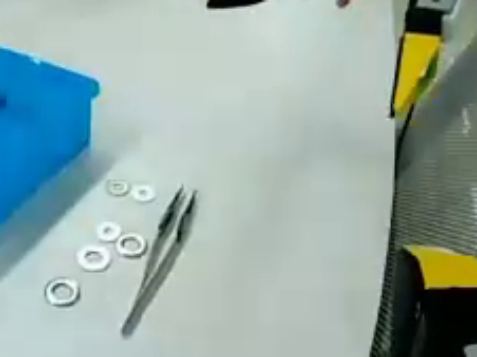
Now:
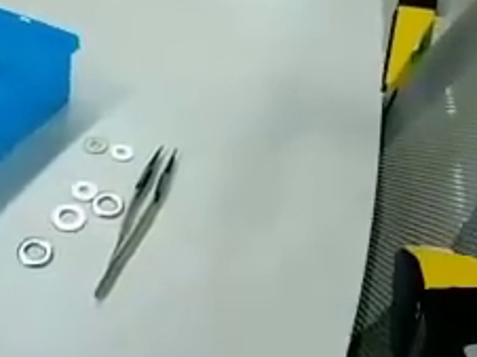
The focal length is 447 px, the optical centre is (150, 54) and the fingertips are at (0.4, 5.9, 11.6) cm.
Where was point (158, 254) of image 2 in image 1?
[181, 291]
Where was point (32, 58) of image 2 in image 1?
[53, 102]
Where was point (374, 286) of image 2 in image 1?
[390, 311]
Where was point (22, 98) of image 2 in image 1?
[43, 141]
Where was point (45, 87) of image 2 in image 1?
[66, 131]
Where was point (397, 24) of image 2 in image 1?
[404, 51]
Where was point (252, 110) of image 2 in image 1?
[267, 146]
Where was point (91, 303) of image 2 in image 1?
[118, 338]
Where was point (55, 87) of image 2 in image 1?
[76, 131]
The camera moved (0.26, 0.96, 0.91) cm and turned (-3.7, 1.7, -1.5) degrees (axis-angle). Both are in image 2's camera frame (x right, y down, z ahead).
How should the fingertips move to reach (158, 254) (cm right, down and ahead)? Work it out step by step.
Match in image 1: (181, 291)
Lens distortion: too large to triangulate
Estimated depth: about 22.7 cm
Right of the camera: about 0.4 cm
Down from the camera: about 11.0 cm
Offset = (right, down, depth) - fingertips = (0.4, 11.0, 22.7) - (0.4, 5.9, 11.6) = (0.0, 5.1, 11.1) cm
If I closed now, would that point be between the fingertips? no
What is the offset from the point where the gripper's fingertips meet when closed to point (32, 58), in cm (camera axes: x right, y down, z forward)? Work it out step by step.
Match in image 1: (53, 102)
Lens distortion: too large to triangulate
Estimated depth: about 34.1 cm
Right of the camera: about -9.2 cm
Down from the camera: about 0.3 cm
Offset = (right, down, depth) - fingertips = (-9.2, 0.3, 34.1) - (0.4, 5.9, 11.6) = (-9.6, -5.6, 22.5) cm
If I closed now, would that point be between the fingertips? no
